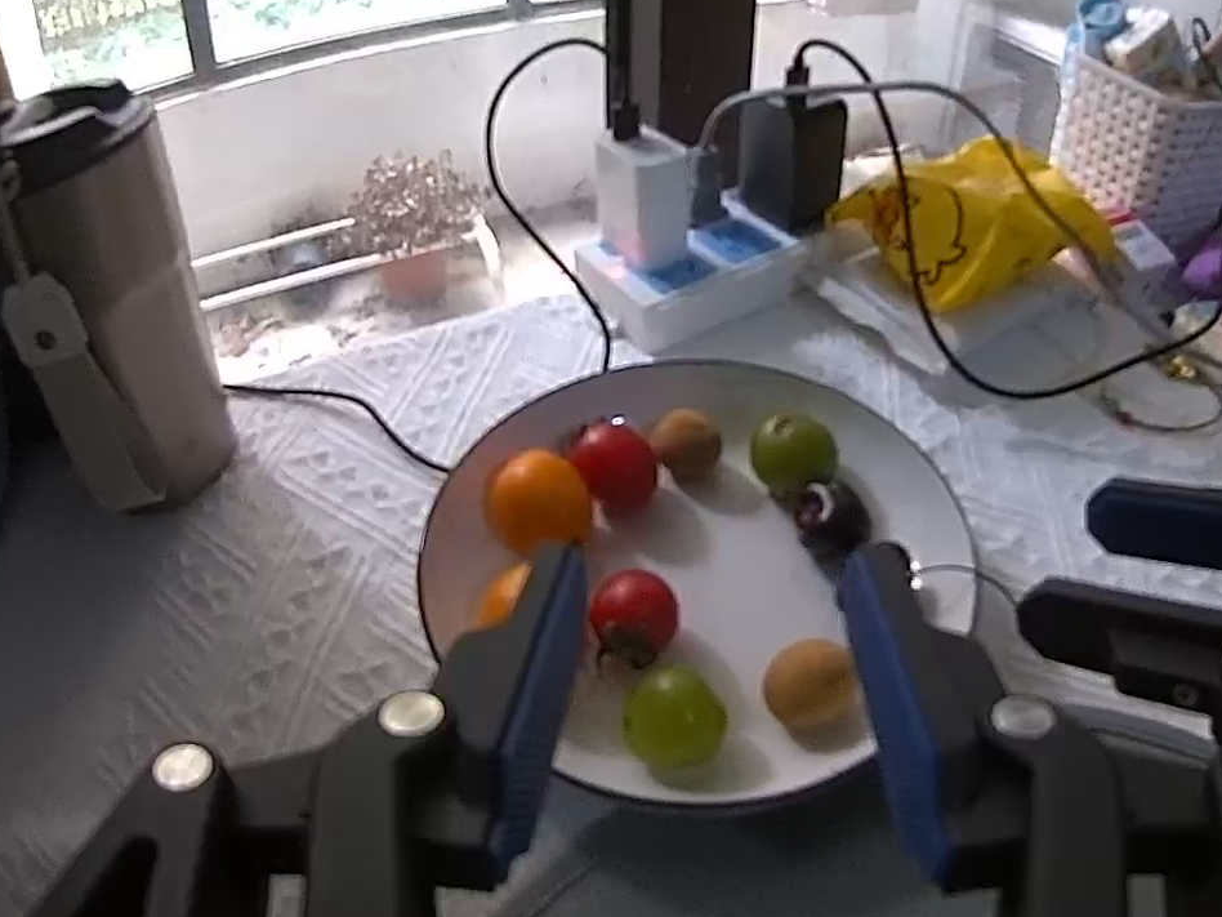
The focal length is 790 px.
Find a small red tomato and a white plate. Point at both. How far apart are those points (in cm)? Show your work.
Small red tomato: at (610, 454), depth ≈ 27.0 cm
White plate: at (725, 548), depth ≈ 27.0 cm
Offset in the image plane ≈ 5.2 cm
Depth offset = 27.0 − 27.0 = 0.0 cm
Straight-line distance = √(offset in the image plane² + depth offset²) = √(5.2² + 0.0²) = 5.2 cm
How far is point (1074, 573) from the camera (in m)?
0.268
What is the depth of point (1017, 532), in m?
0.284
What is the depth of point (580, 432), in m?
0.278
